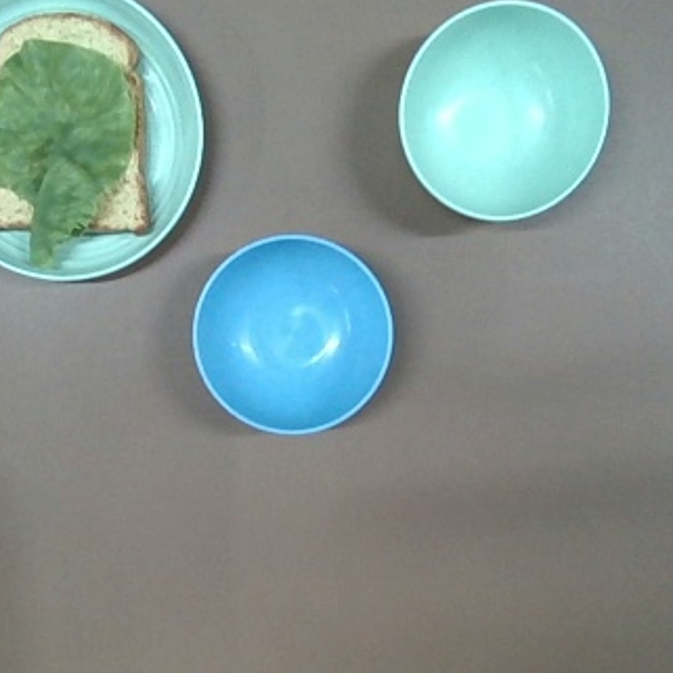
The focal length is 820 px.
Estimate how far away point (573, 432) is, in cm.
61.6
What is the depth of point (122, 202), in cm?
56.2
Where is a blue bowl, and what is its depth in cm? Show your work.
Location: (292, 323)
Endpoints: (193, 334), (393, 334)
Size in pixels = 393 - 193 = 200 px
Physical size: about 13.8 cm
Distance = focal length * physical size / size in pixels = 820 * 13.8 / 200 = 56.6 cm
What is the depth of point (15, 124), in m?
0.548
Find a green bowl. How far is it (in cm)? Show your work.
Location: (506, 101)
Endpoints: (504, 1), (504, 219)
Size in pixels = 219 - 1 = 218 px
Physical size: about 13.6 cm
Distance = focal length * physical size / size in pixels = 820 * 13.6 / 218 = 51.2 cm
